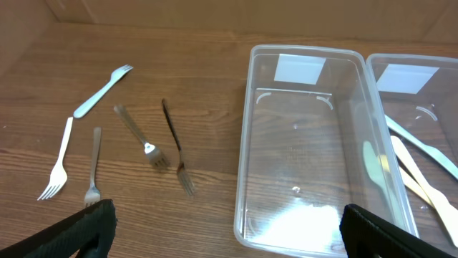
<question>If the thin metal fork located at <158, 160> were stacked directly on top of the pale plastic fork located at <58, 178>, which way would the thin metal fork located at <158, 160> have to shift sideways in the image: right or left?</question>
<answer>left</answer>
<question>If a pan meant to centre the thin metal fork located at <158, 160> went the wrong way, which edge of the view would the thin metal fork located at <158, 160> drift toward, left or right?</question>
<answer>left</answer>
